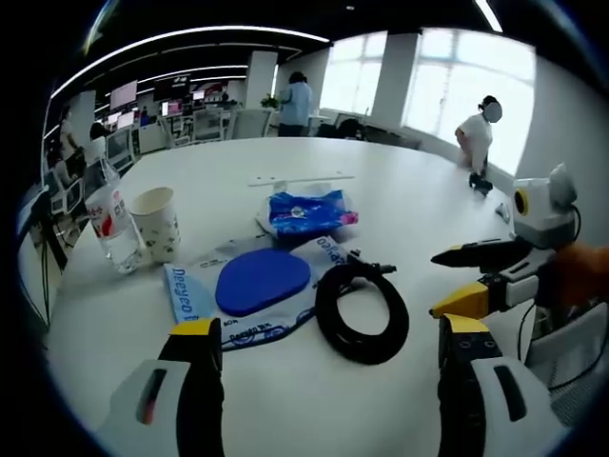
- The surface at column 284, row 348 is less than 10 inches from camera, true?
- yes
- Tell me the distance from the viewpoint to the surface at column 450, row 272.
- 10.8 inches
- The surface at column 416, row 285 to the surface at column 410, row 197, how far?
- 12.7 inches
